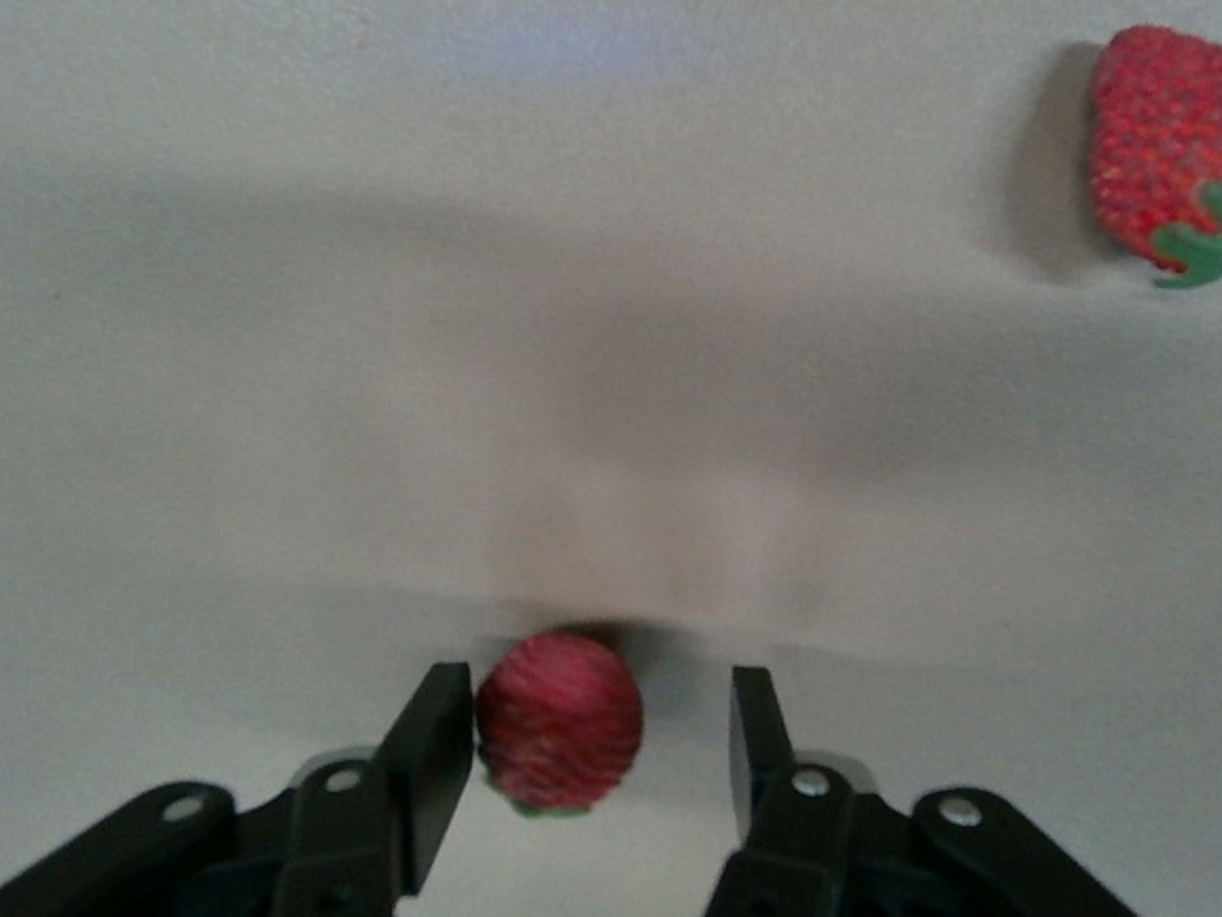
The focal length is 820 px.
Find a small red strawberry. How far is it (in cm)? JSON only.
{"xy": [1212, 134], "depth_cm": 10.9}
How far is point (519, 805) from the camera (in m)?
0.150
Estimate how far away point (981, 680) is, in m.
0.166
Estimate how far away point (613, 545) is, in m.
0.159
